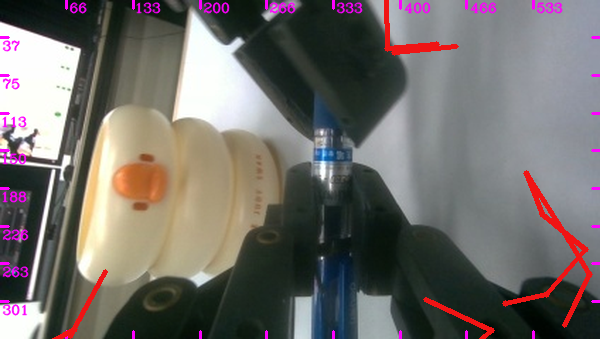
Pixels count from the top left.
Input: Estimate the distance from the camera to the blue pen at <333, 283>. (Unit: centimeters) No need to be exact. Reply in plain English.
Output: Roughly 8 cm.
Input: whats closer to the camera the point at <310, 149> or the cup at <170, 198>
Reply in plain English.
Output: That's the cup at <170, 198>.
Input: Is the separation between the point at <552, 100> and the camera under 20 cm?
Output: yes
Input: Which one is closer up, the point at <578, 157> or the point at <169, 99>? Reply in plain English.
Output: Going with the point at <578, 157>.
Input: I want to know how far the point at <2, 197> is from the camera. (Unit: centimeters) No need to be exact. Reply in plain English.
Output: The point at <2, 197> sits about 151 cm away.
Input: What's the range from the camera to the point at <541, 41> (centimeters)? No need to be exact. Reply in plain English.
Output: Roughly 10 cm.
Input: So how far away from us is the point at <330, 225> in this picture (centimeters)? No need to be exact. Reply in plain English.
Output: The depth is 9 cm.
